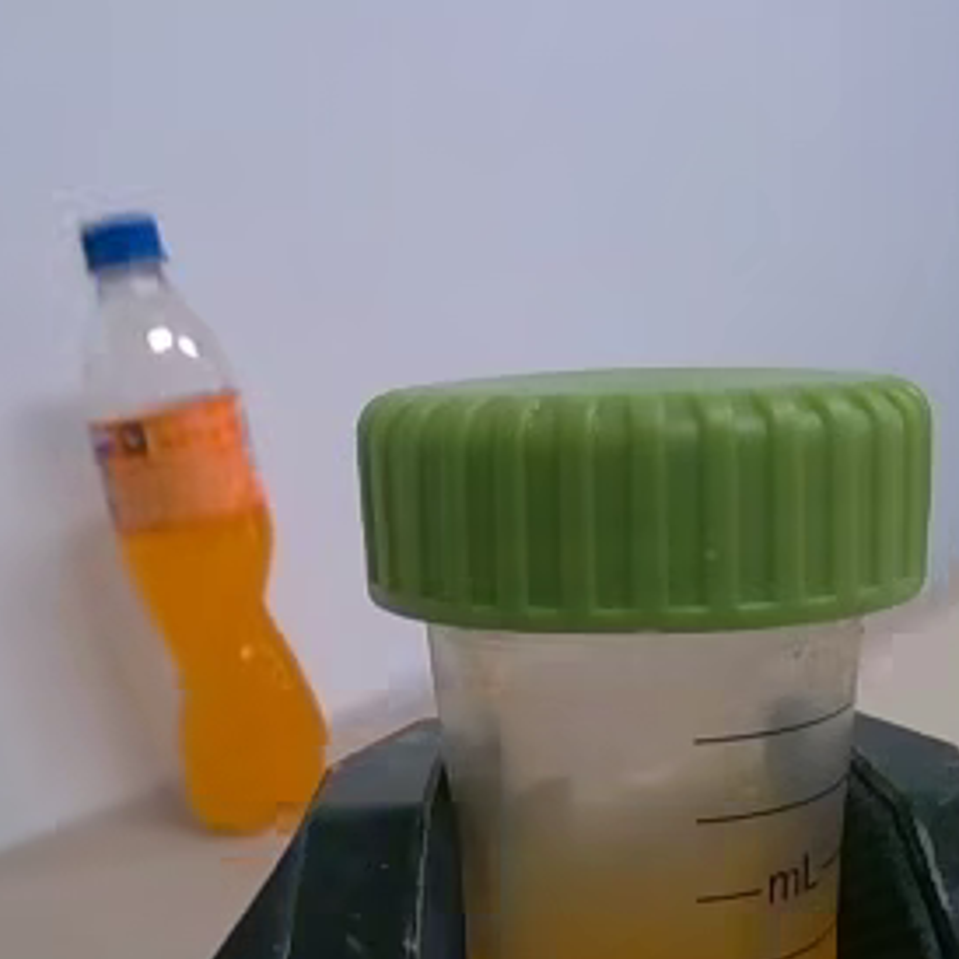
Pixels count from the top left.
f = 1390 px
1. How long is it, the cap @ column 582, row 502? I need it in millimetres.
It comes to about 32 mm.
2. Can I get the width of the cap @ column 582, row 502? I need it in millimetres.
roughly 14 mm
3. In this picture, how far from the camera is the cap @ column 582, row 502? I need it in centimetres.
I'd estimate 7.2 cm.
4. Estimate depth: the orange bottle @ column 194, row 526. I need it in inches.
Somewhere near 21.6 in.
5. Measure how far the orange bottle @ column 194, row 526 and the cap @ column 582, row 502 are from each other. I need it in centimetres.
I'd say 49.4 cm.
